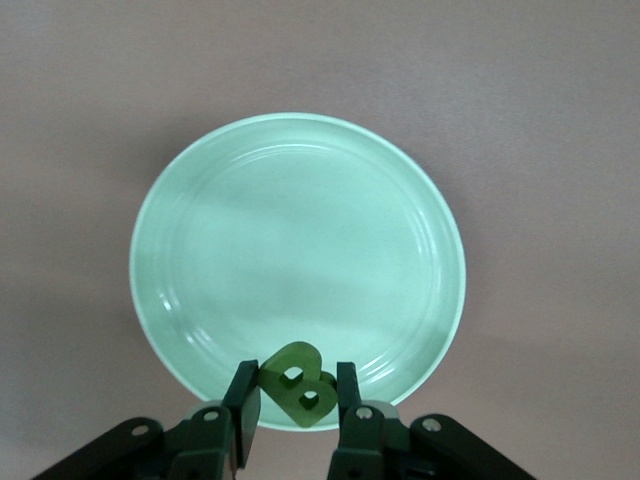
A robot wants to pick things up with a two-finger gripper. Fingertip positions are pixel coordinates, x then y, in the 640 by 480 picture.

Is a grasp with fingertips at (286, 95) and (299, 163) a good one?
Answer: Yes

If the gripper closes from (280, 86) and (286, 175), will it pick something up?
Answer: Yes

